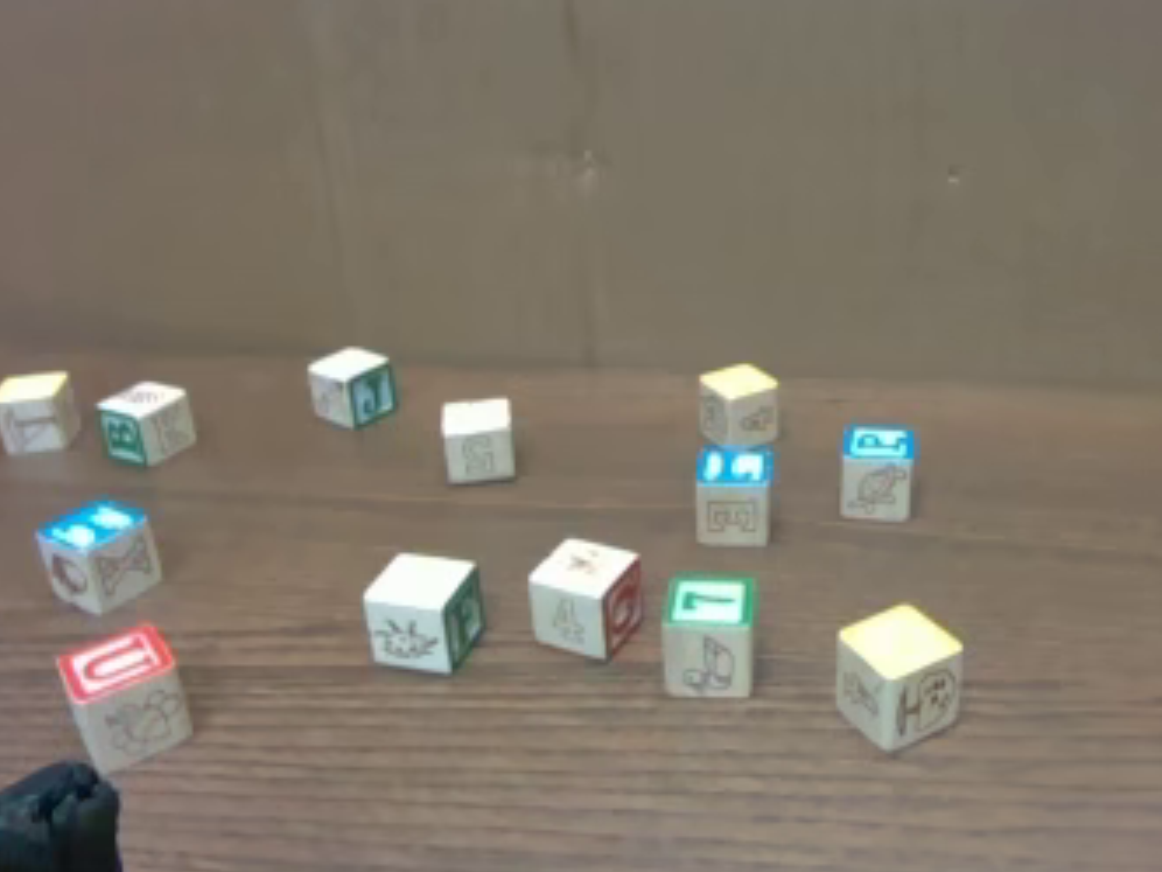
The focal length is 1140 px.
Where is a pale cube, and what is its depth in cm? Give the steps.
Pixel: (120, 674)
Opposite edges: (106, 642), (150, 756)
Span in pixels = √((150 - 106)² + (756 - 642)²) = 122 px
Actual span ≈ 4.0 cm
Distance from the camera = focal length · actual span / span in pixels = 1140 · 4.0 / 122 = 37.4 cm
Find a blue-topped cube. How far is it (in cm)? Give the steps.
Pixel: (876, 446)
Opposite edges: (876, 520), (881, 426)
Span in pixels = √((881 - 876)² + (520 - 426)²) = 94 px
Actual span ≈ 4.1 cm
Distance from the camera = focal length · actual span / span in pixels = 1140 · 4.1 / 94 = 49.7 cm
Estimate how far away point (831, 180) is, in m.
0.59
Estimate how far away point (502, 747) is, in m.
0.37
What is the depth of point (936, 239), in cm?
59.2
